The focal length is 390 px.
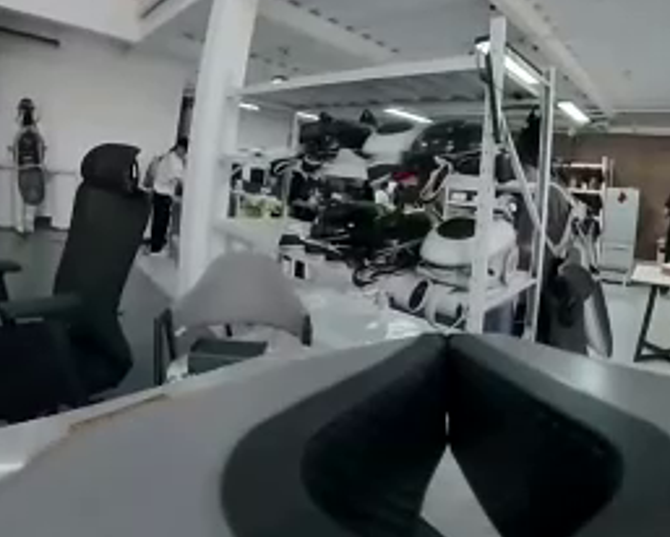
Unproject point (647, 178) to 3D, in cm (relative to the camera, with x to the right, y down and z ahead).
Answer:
(442.3, -104.3, 438.9)

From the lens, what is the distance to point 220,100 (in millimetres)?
2557

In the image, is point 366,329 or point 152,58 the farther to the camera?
point 152,58

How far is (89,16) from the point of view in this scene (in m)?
3.62

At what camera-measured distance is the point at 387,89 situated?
179.4cm

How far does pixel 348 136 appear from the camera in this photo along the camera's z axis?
1.84 meters

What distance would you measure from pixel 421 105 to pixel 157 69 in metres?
4.69

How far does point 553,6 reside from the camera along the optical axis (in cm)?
223.3

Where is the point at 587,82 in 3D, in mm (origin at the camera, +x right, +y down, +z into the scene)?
(2934, -2081, 3590)

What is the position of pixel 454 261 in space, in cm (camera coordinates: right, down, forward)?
(42.5, -1.2, 139.6)

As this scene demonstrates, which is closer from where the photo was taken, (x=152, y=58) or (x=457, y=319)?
(x=457, y=319)

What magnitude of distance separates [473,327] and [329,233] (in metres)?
0.89

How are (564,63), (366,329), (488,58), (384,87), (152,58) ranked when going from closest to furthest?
(488,58), (384,87), (366,329), (564,63), (152,58)

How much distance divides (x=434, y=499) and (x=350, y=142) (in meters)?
1.62

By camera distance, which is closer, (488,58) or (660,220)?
(488,58)

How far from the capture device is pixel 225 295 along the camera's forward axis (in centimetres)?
155.1

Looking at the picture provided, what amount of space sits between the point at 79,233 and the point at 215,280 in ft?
1.79

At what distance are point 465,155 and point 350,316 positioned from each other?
1308mm

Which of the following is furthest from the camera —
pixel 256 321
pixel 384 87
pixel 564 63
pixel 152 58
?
pixel 152 58

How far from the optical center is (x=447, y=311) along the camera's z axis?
133.3 cm

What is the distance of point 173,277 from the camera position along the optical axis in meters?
4.21

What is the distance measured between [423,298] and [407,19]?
292.2 centimetres

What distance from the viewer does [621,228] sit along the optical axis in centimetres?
465.5
